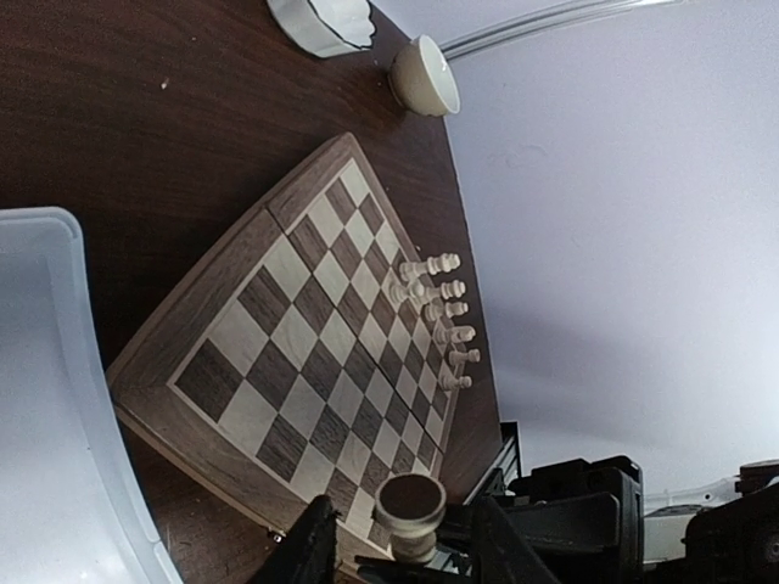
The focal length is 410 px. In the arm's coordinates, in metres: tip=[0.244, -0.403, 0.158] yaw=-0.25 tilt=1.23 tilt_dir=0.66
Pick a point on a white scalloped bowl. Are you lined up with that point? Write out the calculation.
White scalloped bowl: at (325, 27)
Where the gripper would land if lowered vertically: (143, 471)
Gap right in the image ≈ 0.023 m
Gap up in the image ≈ 0.344 m
Image right, in the arm's axes = (cos(yaw), sin(yaw)) = (cos(-0.25), sin(-0.25)) = (0.969, -0.247)
Image up, in the arm's axes = (-sin(yaw), cos(yaw)) = (0.247, 0.969)
Move = gap right · image right + gap up · image up = 0.023 · (0.969, -0.247) + 0.344 · (0.247, 0.969) = (0.107, 0.328) m
Target = tip + move = (0.244, -0.403) + (0.107, 0.328) = (0.351, -0.075) m
Distance to move = √(0.107² + 0.328²) = 0.345 m
Lined up (within 0.02 m)? 0.345 ≥ 0.02, so no
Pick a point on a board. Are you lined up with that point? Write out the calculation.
Board: at (280, 371)
Where the gripper would land if lowered vertically: (143, 471)
Gap right in the image ≈ 0.065 m
Gap up in the image ≈ 0.065 m
Image right, in the arm's axes = (cos(yaw), sin(yaw)) = (cos(-0.25), sin(-0.25)) = (0.969, -0.247)
Image up, in the arm's axes = (-sin(yaw), cos(yaw)) = (0.247, 0.969)
Move = gap right · image right + gap up · image up = 0.065 · (0.969, -0.247) + 0.065 · (0.247, 0.969) = (0.079, 0.047) m
Target = tip + move = (0.244, -0.403) + (0.079, 0.047) = (0.323, -0.356) m
Distance to move = √(0.079² + 0.047²) = 0.092 m
Lined up (within 0.02 m)? 0.092 ≥ 0.02, so no
